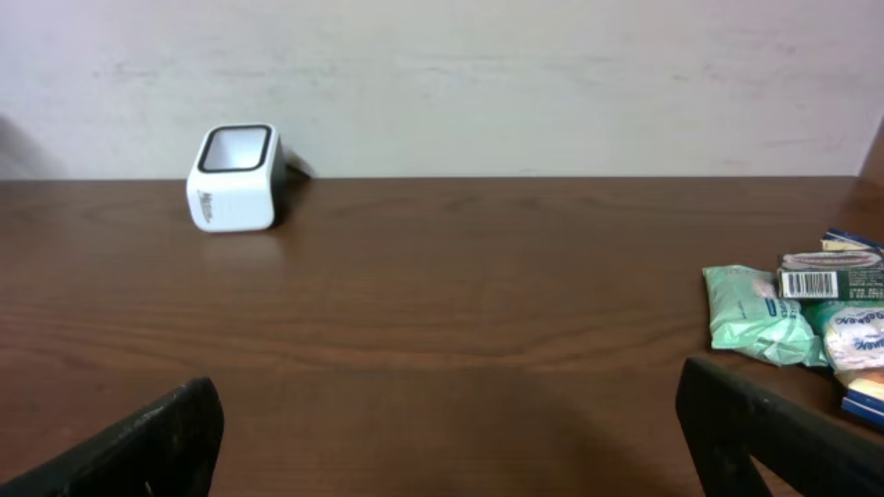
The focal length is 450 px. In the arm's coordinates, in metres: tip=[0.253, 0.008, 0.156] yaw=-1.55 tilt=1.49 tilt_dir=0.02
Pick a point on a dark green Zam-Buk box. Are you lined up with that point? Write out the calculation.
Dark green Zam-Buk box: at (818, 275)
Going straight down, the gripper lands: below the image
Offset right in the image ≈ 0.275 m
Offset up in the image ≈ 0.210 m
Image right, in the arm's axes = (cos(yaw), sin(yaw)) = (cos(-1.55), sin(-1.55)) = (0.021, -1.000)
Image up, in the arm's axes = (-sin(yaw), cos(yaw)) = (1.000, 0.021)
Move = offset right × image right + offset up × image up = 0.275 × (0.021, -1.000) + 0.210 × (1.000, 0.021) = (0.216, -0.271) m
Goal = tip + move = (0.253, 0.008) + (0.216, -0.271) = (0.469, -0.263) m
Length of the move = √(0.216² + (-0.271)²) = 0.347 m
Lined up (within 0.02 m)? 0.347 ≥ 0.02, so no
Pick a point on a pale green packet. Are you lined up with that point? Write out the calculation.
Pale green packet: at (760, 326)
Going straight down, the gripper lands: below the image
Offset right in the image ≈ 0.226 m
Offset up in the image ≈ 0.183 m
Image right, in the arm's axes = (cos(yaw), sin(yaw)) = (cos(-1.55), sin(-1.55)) = (0.021, -1.000)
Image up, in the arm's axes = (-sin(yaw), cos(yaw)) = (1.000, 0.021)
Move = offset right × image right + offset up × image up = 0.226 × (0.021, -1.000) + 0.183 × (1.000, 0.021) = (0.188, -0.222) m
Goal = tip + move = (0.253, 0.008) + (0.188, -0.222) = (0.441, -0.214) m
Length of the move = √(0.188² + (-0.222)²) = 0.291 m
Lined up (within 0.02 m)? 0.291 ≥ 0.02, so no
